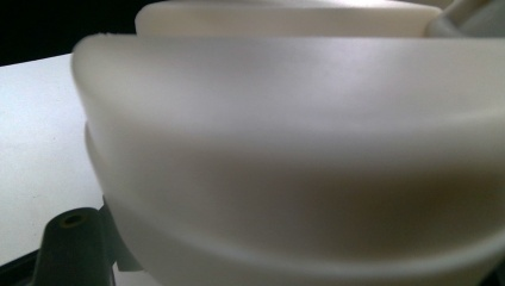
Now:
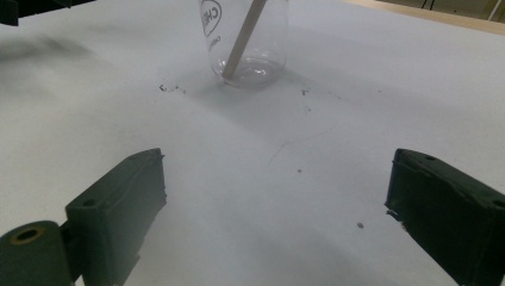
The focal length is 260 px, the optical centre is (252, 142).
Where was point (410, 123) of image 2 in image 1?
out of view
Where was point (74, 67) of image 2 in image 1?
out of view
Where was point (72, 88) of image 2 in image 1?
out of view
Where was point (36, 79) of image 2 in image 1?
out of view
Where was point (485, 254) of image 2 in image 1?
on the gripper
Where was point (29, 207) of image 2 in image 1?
out of view
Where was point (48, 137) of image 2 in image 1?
out of view
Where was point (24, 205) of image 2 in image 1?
out of view
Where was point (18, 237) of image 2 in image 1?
on the gripper
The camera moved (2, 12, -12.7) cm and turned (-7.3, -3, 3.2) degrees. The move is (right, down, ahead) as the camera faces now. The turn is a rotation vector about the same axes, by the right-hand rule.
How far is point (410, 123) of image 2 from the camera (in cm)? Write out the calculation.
Same point in image 1: out of view, so can't triangulate
Estimated depth ≈ 19.0 cm
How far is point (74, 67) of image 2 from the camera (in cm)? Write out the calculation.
Same point in image 1: out of view, so can't triangulate
Estimated depth ≈ 28.5 cm
